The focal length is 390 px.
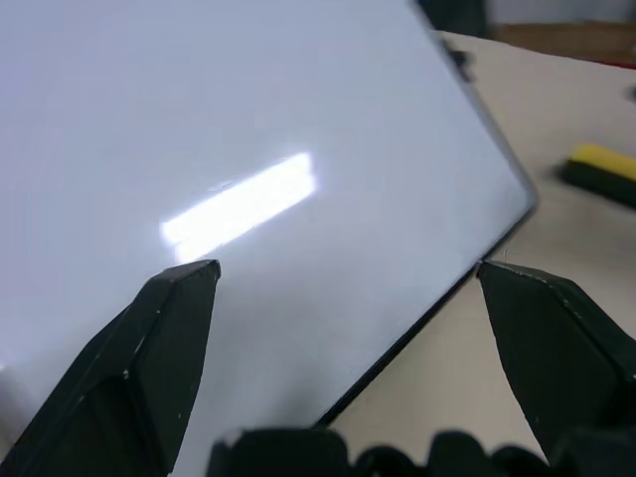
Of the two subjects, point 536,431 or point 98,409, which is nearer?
point 98,409

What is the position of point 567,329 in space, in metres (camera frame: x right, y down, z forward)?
(0.044, 0.016, 0.069)

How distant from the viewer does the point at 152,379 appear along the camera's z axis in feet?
0.206

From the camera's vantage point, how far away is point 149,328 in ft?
0.209

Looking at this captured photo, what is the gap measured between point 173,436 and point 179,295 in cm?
2.6

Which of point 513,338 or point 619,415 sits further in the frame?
point 513,338

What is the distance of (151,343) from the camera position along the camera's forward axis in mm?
63

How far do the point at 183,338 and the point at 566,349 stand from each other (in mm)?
70

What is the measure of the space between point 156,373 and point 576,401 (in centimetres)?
7.2

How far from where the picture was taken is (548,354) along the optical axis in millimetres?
74

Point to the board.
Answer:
(249, 150)

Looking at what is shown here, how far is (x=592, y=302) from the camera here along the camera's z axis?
0.072 m

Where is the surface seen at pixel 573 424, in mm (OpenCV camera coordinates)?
(45, 33, 68)

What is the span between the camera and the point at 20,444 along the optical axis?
0.054 metres

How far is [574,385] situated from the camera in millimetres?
67

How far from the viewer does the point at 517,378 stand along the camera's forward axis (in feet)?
0.281
